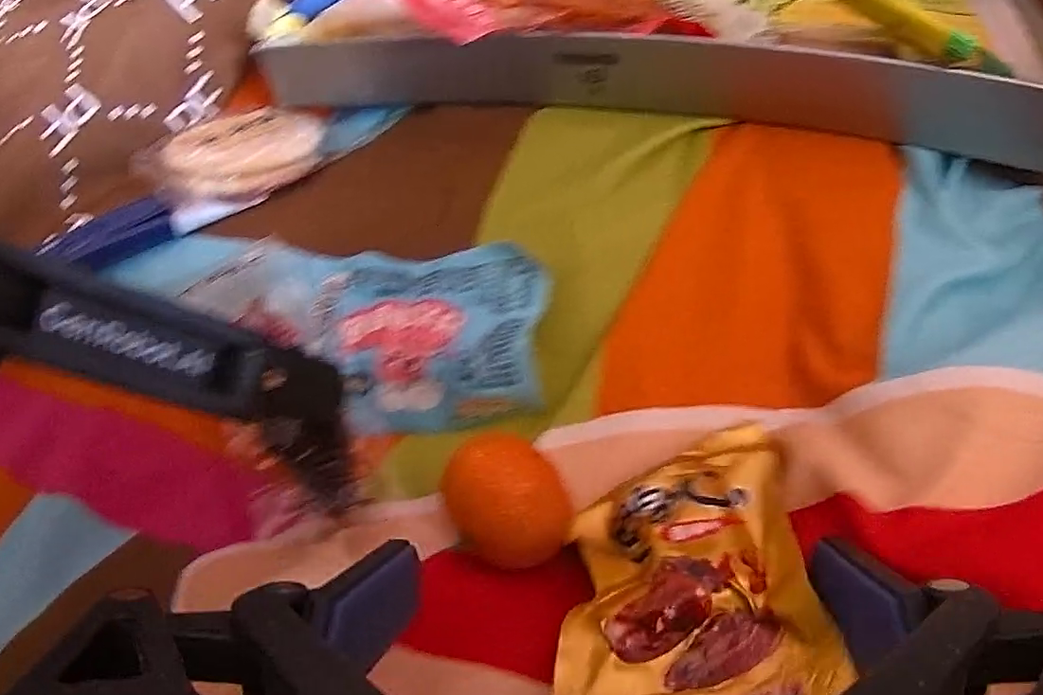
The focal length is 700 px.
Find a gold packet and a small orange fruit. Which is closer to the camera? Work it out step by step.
Gold packet: at (691, 622), depth ≈ 14.2 cm
Small orange fruit: at (506, 499), depth ≈ 16.5 cm
Compare the depths: 14.2 < 16.5
Closer to the camera: gold packet
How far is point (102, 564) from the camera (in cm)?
16.3
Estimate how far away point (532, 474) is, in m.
0.170
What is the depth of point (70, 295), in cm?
9.3
